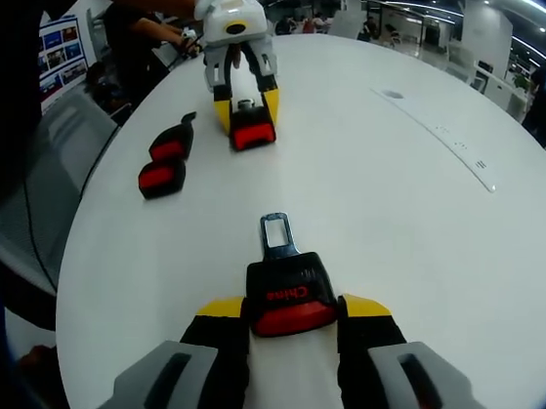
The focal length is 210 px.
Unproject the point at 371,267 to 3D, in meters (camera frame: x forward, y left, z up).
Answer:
(0.129, -0.069, -0.045)

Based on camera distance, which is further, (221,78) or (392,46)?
(392,46)

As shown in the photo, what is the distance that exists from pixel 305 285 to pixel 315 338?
0.129 feet

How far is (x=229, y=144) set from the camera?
0.250 metres

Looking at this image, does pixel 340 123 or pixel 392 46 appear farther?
pixel 392 46

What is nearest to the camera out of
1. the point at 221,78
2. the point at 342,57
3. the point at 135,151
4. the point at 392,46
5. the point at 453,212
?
the point at 453,212

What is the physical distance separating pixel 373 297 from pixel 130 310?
0.633 ft

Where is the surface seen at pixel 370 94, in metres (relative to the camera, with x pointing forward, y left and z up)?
(0.313, -0.177, 0.207)

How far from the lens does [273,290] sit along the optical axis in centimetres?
10.7

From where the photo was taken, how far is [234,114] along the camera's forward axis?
0.253 meters

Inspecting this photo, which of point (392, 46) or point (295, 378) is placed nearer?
point (295, 378)

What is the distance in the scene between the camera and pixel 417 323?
9.6 cm

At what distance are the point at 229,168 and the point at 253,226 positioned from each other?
0.084 m

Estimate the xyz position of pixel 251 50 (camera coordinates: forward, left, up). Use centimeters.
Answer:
(21.8, 3.2, 20.5)

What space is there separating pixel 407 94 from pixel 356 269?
399mm

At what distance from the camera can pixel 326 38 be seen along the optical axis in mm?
1047

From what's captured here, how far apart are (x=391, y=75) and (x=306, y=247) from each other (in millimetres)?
535

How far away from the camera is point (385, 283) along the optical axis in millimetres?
120

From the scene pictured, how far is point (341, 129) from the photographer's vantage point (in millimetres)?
241

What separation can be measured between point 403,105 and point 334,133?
180 mm

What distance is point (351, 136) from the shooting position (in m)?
0.230

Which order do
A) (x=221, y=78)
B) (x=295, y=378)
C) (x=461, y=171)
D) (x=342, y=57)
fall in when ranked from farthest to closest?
(x=342, y=57) > (x=221, y=78) > (x=461, y=171) > (x=295, y=378)

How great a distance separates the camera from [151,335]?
115mm
